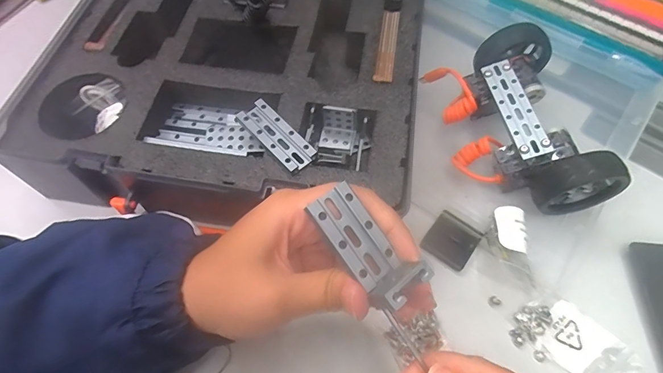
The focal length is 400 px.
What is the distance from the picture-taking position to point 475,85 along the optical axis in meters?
0.357

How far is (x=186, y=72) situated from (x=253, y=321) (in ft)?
0.710

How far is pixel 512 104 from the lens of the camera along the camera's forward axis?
329 mm

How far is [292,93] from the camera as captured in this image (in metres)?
0.307

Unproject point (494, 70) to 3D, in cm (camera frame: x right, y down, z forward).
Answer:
(14.0, -10.0, 34.6)

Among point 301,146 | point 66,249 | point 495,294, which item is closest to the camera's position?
point 66,249

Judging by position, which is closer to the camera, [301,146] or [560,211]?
[301,146]

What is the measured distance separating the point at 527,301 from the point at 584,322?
0.040 metres

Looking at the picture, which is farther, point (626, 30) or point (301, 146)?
point (626, 30)

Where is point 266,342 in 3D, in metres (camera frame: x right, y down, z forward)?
(-0.045, 0.108, 0.280)

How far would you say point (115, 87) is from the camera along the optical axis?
327mm

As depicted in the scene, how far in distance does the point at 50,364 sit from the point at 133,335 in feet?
0.188

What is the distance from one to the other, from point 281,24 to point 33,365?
294 millimetres

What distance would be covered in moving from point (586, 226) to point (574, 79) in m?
0.187

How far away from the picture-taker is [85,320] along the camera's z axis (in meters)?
0.211

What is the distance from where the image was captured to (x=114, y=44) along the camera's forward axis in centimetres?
34.0

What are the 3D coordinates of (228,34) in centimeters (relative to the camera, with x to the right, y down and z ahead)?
(-9.2, -13.4, 35.7)

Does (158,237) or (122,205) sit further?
(122,205)

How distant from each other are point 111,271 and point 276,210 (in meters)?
0.098

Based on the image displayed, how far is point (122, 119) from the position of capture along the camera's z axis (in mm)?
304

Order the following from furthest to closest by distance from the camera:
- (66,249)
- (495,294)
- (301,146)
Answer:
(495,294) → (301,146) → (66,249)

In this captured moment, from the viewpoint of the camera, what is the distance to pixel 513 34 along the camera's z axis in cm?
35.3

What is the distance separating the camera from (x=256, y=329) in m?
0.193
